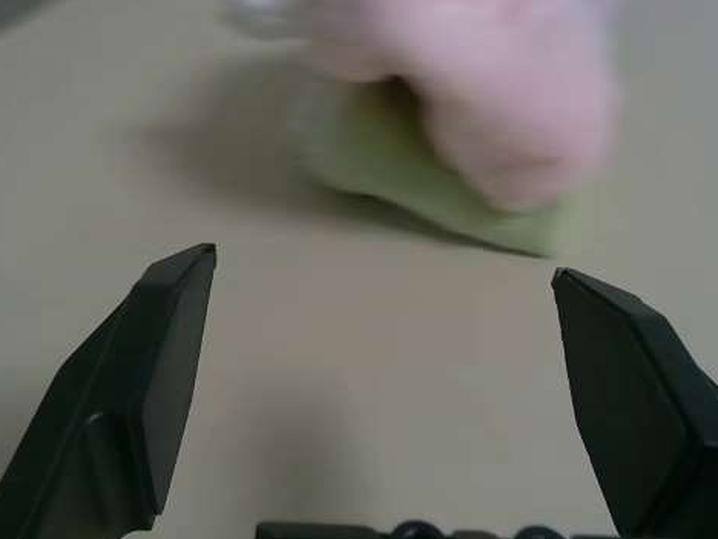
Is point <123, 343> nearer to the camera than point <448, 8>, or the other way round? Point <123, 343>.
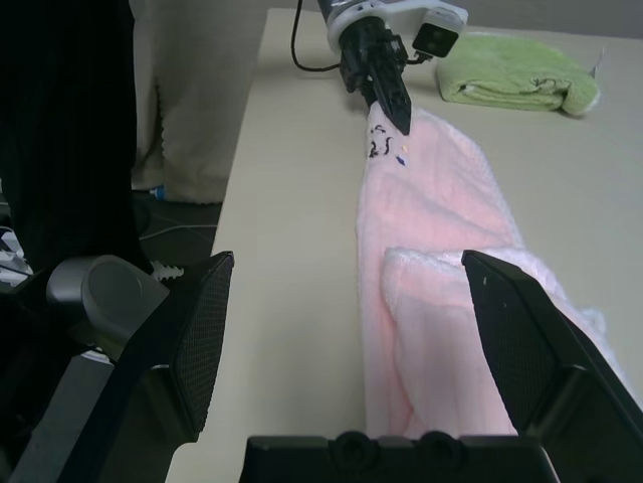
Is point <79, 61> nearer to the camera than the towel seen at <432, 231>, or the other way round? The towel seen at <432, 231>.
